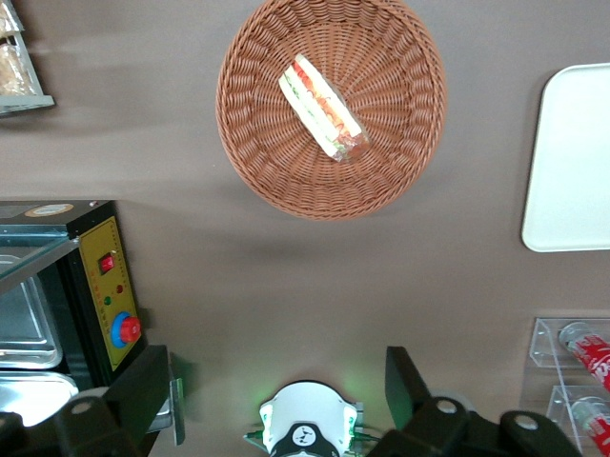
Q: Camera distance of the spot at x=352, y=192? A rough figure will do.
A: The camera is 21 inches from the spot at x=352, y=192.
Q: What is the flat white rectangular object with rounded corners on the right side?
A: Tray
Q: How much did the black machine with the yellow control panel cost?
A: I can't tell from the photo.
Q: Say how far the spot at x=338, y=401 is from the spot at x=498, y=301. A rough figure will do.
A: I'd say 13 inches.
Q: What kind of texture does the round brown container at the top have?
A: It has a woven, wicker-like texture.
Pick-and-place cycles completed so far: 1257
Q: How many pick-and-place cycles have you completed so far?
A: I have completed 1257 pick-and-place cycles so far.
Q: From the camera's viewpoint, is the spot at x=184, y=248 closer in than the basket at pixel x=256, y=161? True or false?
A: False.
